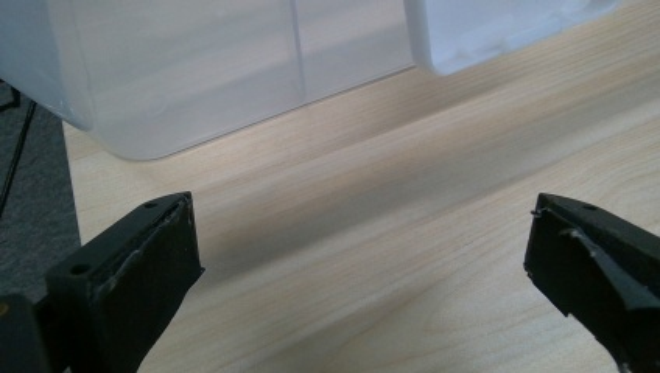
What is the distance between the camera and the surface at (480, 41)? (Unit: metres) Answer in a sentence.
The distance between the lens and the surface at (480, 41) is 0.100 metres.
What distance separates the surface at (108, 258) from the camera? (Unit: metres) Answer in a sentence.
The distance between the lens and the surface at (108, 258) is 0.063 metres.
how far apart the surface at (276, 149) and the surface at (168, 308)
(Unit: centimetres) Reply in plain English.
Straight-line distance, the surface at (276, 149) to the surface at (168, 308): 8.6 centimetres.
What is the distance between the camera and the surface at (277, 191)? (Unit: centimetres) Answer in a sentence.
From where the picture was taken, the surface at (277, 191) is about 14.6 centimetres away.
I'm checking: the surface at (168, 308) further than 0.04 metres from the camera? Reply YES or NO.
YES
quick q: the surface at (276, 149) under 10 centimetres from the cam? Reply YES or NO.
NO
